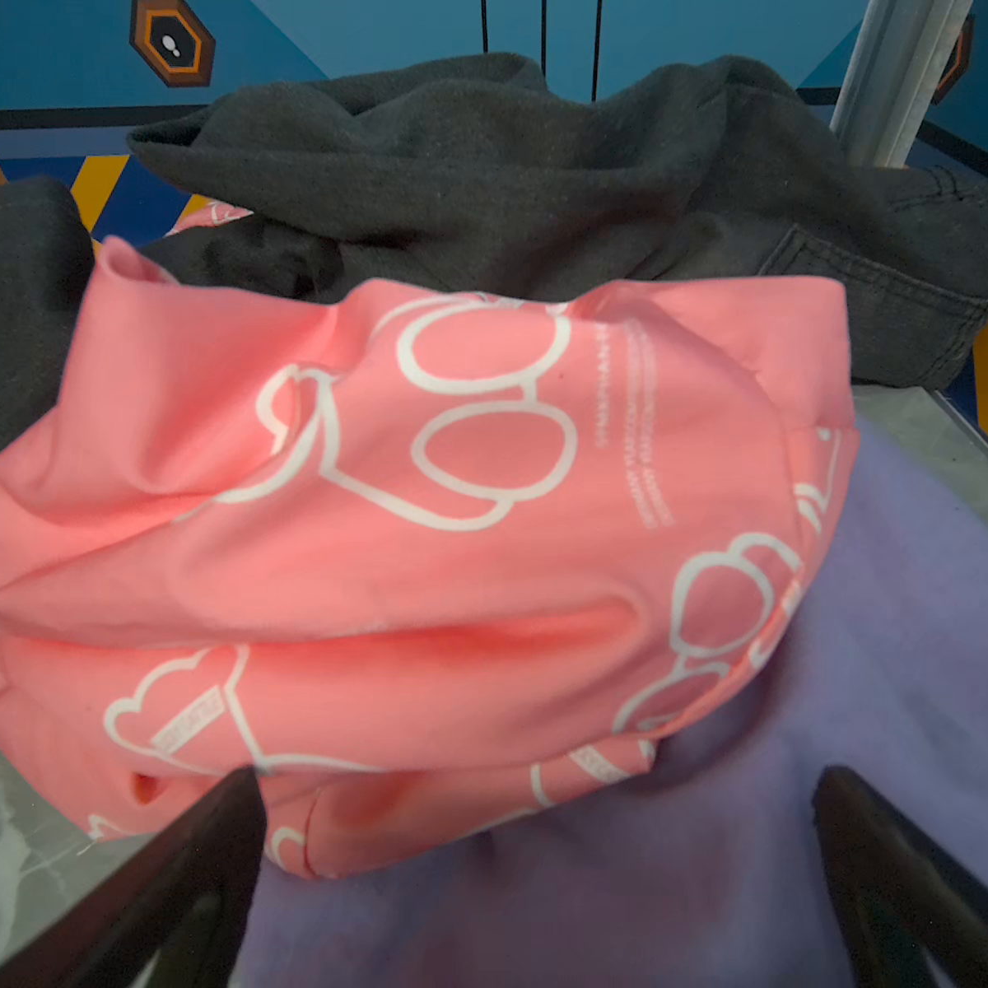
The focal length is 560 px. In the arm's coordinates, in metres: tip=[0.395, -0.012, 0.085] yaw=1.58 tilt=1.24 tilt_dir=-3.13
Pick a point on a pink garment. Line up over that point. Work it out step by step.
Pink garment: at (406, 543)
Going straight down, the gripper lands at: (533, 794)
Gap right in the image ~ -0.020 m
Gap up in the image ~ 0.022 m
Image right, in the arm's axes = (cos(yaw), sin(yaw)) = (cos(1.58), sin(1.58)) = (-0.009, 1.000)
Image up, in the arm's axes = (-sin(yaw), cos(yaw)) = (-1.000, -0.009)
Move = gap right * image right + gap up * image up = -0.020 * (-0.009, 1.000) + 0.022 * (-1.000, -0.009) = (-0.022, -0.020) m
Target = tip + move = (0.395, -0.012) + (-0.022, -0.020) = (0.373, -0.032) m
Length of the move = sqrt((-0.022)**2 + (-0.020)**2) = 0.030 m
Already lined up (within 0.02 m)? 0.030 >= 0.02, so no
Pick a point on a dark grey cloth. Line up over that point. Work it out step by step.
Dark grey cloth: at (434, 176)
Going straight down, the gripper lands at: (533, 794)
Gap right in the image ~ -0.027 m
Gap up in the image ~ 0.131 m
Image right, in the arm's axes = (cos(yaw), sin(yaw)) = (cos(1.58), sin(1.58)) = (-0.009, 1.000)
Image up, in the arm's axes = (-sin(yaw), cos(yaw)) = (-1.000, -0.009)
Move = gap right * image right + gap up * image up = -0.027 * (-0.009, 1.000) + 0.131 * (-1.000, -0.009) = (-0.131, -0.028) m
Target = tip + move = (0.395, -0.012) + (-0.131, -0.028) = (0.264, -0.040) m
Length of the move = sqrt((-0.131)**2 + (-0.028)**2) = 0.134 m
Already lined up (within 0.02 m)? 0.134 >= 0.02, so no
